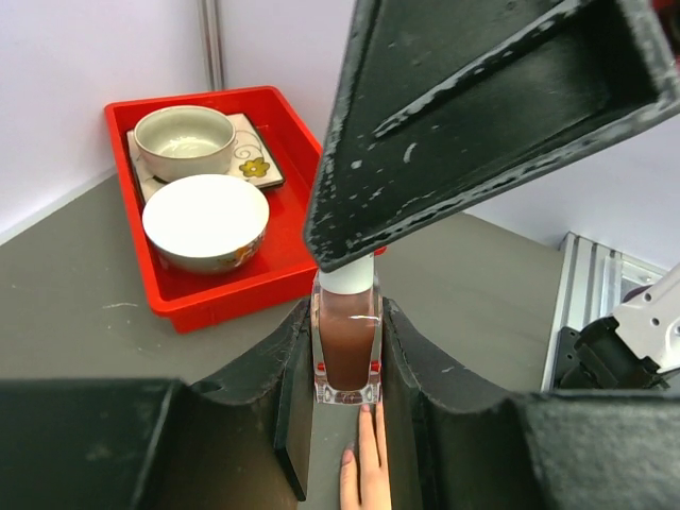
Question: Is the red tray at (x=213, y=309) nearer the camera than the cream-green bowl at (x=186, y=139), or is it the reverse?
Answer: red tray

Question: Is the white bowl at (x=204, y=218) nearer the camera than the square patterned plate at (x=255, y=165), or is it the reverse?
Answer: white bowl

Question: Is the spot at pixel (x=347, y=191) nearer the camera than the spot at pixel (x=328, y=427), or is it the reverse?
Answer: spot at pixel (x=347, y=191)

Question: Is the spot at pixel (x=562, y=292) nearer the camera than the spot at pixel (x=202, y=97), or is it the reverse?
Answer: spot at pixel (x=562, y=292)

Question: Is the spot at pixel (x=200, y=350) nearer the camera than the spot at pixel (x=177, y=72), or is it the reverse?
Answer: spot at pixel (x=200, y=350)

